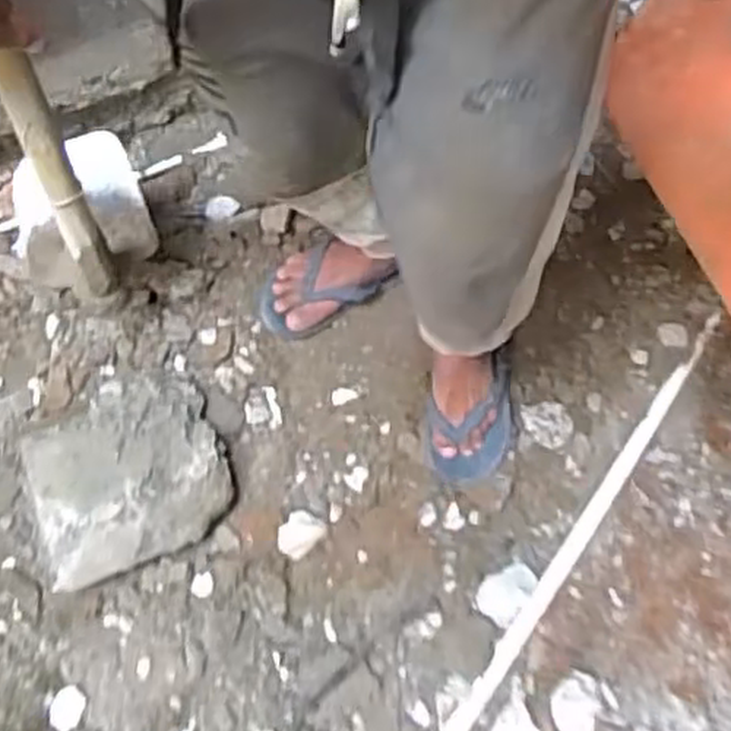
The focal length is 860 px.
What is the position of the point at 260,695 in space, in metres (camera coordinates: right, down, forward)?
(-0.132, 0.397, 1.197)

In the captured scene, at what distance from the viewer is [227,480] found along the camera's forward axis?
47.20 inches

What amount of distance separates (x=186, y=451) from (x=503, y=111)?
2.500ft

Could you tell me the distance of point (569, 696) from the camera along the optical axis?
120.5 centimetres

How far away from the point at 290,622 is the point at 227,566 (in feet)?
0.361

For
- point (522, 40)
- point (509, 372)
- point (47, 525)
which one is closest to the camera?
point (522, 40)

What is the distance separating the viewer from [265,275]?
1.219 metres

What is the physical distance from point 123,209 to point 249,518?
1.519 feet

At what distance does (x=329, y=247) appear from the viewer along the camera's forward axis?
4.022 ft

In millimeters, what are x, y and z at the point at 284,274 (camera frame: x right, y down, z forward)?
(-116, -134, 1215)

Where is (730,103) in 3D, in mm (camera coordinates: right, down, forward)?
(373, -268, 839)

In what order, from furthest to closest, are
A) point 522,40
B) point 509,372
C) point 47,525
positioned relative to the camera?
point 509,372 > point 47,525 > point 522,40

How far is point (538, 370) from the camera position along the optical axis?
1275 mm

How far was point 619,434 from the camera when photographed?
4.149 feet

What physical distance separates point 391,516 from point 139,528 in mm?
339

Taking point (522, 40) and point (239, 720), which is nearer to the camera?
point (522, 40)

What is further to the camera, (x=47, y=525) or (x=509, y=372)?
(x=509, y=372)

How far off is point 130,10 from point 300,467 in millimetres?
662

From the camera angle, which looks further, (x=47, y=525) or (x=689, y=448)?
(x=689, y=448)

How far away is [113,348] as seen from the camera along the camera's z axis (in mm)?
1210

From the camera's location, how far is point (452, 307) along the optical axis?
65.5cm

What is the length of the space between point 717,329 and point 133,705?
951mm

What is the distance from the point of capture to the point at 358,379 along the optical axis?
1239mm
